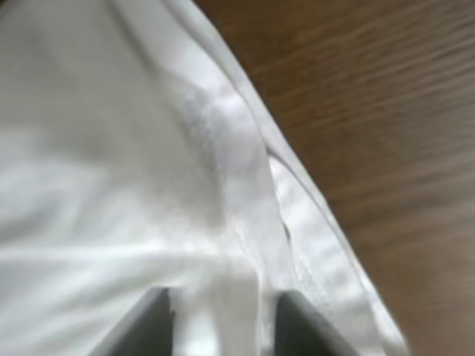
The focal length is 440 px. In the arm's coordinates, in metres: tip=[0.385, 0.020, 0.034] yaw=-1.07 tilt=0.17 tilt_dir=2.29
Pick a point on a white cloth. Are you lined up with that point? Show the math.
White cloth: pixel (71, 173)
Where the gripper would land: (245, 204)
Gap right in the image: about -0.056 m
Gap up in the image: about 0.004 m
Image right, in the arm's axes = (cos(yaw), sin(yaw)) = (cos(-1.07), sin(-1.07)) = (0.480, -0.877)
Image up, in the arm's axes = (-sin(yaw), cos(yaw)) = (0.877, 0.480)
Move = gap right * image right + gap up * image up = -0.056 * (0.480, -0.877) + 0.004 * (0.877, 0.480) = (-0.023, 0.051) m
New position = tip + move = (0.385, 0.020) + (-0.023, 0.051) = (0.362, 0.071) m
Distance to move = sqrt((-0.023)^2 + 0.051^2) = 0.056 m
Lined up (within 0.02 m)? 0.056 >= 0.02, so no
